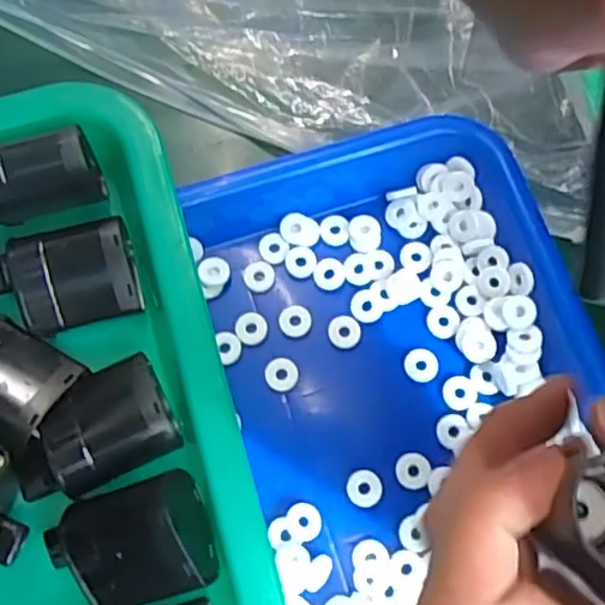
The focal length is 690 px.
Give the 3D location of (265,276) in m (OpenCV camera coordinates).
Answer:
(-0.016, -0.011, 0.298)

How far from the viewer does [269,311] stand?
11.51 inches

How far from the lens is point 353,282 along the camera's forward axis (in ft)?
0.96

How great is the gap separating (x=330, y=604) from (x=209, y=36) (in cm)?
25.4

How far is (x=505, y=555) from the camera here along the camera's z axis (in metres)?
0.13

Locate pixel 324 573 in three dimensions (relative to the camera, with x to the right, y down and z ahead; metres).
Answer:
(0.008, 0.103, 0.259)

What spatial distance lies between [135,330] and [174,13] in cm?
15.7

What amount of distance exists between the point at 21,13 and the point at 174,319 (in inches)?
7.03

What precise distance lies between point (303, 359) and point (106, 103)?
0.12 meters

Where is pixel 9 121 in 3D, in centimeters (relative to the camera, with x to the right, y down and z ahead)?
(-10.9, -6.7, 25.7)

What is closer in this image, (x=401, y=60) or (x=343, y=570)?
(x=343, y=570)

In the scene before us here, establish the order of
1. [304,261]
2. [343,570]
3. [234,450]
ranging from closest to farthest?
[234,450]
[343,570]
[304,261]

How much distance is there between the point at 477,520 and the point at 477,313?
166 mm

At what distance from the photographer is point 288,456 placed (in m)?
0.27

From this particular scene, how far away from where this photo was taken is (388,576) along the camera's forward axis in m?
0.26

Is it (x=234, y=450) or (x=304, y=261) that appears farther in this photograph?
(x=304, y=261)

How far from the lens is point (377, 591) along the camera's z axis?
0.26 meters

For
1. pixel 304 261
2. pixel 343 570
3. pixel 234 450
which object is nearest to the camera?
pixel 234 450

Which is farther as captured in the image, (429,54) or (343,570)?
(429,54)

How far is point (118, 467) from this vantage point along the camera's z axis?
0.23 meters

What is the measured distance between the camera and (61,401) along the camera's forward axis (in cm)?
23.6

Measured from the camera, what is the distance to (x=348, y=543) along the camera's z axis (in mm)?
264

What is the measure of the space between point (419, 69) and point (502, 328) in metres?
0.13
